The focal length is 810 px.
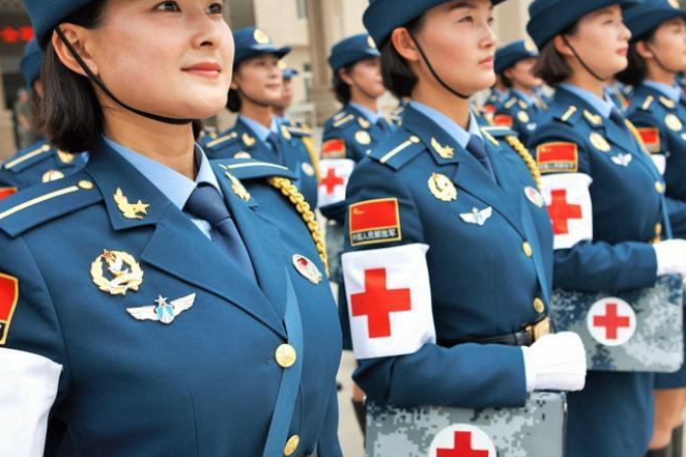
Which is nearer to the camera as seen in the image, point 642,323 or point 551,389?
point 551,389

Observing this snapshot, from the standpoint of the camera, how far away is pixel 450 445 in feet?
6.73

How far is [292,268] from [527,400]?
0.79 metres

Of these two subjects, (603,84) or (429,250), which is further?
(603,84)

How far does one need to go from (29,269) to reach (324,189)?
14.0ft

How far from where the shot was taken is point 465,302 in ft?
7.16

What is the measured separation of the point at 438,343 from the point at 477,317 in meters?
0.14

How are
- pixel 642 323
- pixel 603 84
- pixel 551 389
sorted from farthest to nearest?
pixel 603 84, pixel 642 323, pixel 551 389

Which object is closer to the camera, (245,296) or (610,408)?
(245,296)

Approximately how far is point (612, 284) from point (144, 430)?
1.79 metres

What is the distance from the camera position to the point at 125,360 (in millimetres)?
1316

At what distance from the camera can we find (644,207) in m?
2.87

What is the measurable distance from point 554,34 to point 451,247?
1374mm

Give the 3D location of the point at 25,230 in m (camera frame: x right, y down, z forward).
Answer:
(-0.50, 0.00, 1.32)

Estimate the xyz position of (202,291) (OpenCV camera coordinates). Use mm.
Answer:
(-237, 107, 1396)

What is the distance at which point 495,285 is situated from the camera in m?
2.17

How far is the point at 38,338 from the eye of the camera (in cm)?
128

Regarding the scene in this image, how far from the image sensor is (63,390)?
1.32 meters

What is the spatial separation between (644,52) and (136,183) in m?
3.09

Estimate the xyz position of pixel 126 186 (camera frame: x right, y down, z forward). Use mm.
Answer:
(-383, -76, 1470)

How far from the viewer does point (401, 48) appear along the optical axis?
2.42 metres

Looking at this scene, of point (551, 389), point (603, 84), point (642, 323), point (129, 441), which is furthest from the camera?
point (603, 84)

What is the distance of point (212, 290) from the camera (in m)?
1.40
